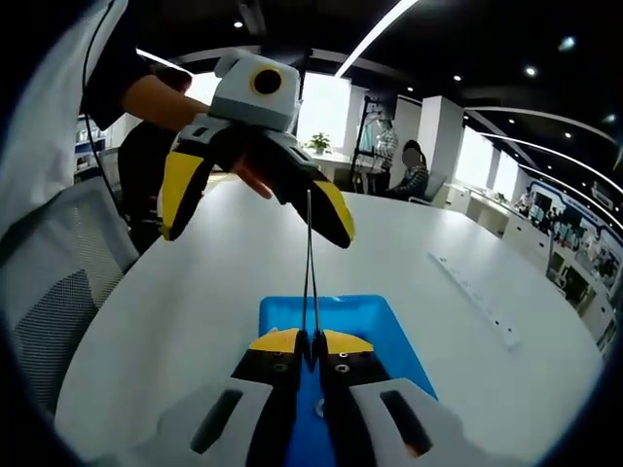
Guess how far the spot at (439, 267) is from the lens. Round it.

approximately 36 centimetres

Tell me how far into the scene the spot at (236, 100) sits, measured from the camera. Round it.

approximately 13 centimetres

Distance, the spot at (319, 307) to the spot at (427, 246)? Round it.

approximately 38 centimetres

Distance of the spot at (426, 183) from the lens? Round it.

approximately 189 centimetres

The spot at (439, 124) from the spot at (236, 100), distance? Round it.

approximately 435 centimetres

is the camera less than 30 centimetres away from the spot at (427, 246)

no

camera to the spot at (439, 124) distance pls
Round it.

approximately 299 centimetres

